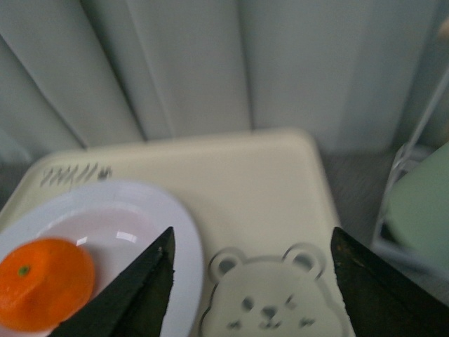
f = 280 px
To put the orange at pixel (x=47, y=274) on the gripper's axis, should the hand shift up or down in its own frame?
It's down in the gripper's frame.
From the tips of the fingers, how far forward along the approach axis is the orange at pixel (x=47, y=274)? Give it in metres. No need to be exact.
0.08 m ahead.
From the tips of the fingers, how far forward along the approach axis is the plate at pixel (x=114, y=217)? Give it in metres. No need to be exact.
0.15 m ahead.
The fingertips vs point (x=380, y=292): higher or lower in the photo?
In the photo, the fingertips appear higher than point (x=380, y=292).
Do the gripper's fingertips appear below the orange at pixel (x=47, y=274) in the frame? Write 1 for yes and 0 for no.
0.
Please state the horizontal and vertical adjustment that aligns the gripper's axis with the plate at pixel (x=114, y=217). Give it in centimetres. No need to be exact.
Shift 12 cm to the left and 12 cm down.
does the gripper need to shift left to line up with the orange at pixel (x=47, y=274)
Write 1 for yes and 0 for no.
1
